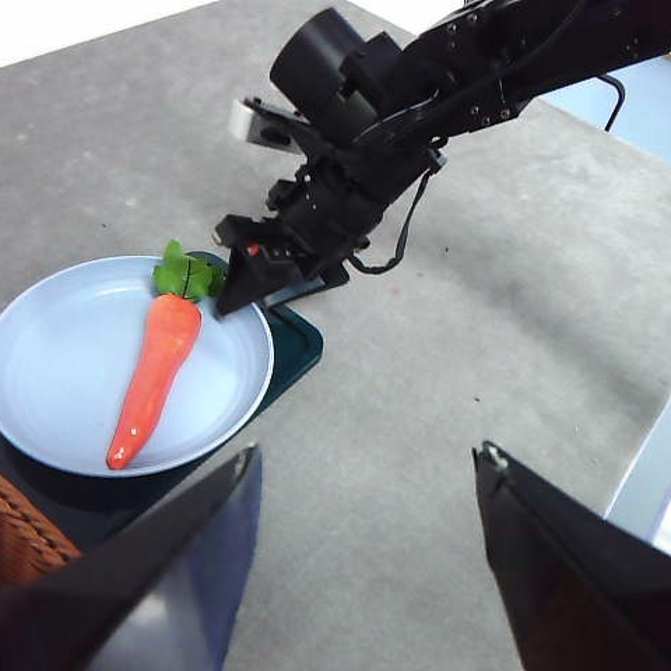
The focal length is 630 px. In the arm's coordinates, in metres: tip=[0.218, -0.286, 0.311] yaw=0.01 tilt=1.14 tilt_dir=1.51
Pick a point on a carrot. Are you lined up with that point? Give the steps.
Carrot: at (155, 371)
Where the gripper would land, going straight down: below the picture
Gap right in the picture ≈ -0.123 m
Gap up in the picture ≈ 0.241 m
Picture right, in the arm's axes = (cos(yaw), sin(yaw)) = (cos(0.01), sin(0.01)) = (1.000, 0.010)
Picture up, in the arm's axes = (-sin(yaw), cos(yaw)) = (-0.010, 1.000)
Move = gap right × picture right + gap up × picture up = -0.123 × (1.000, 0.010) + 0.241 × (-0.010, 1.000) = (-0.125, 0.240) m
New position = tip + move = (0.218, -0.286) + (-0.125, 0.240) = (0.093, -0.046) m
Length of the move = √((-0.125)² + 0.240²) = 0.271 m
Lined up (within 0.02 m)? 0.271 ≥ 0.02, so no
